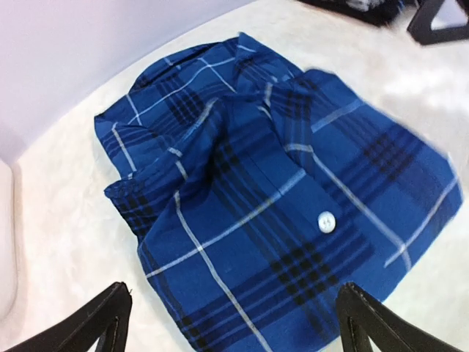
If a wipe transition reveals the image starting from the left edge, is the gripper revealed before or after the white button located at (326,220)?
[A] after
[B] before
B
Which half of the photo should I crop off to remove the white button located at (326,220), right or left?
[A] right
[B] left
A
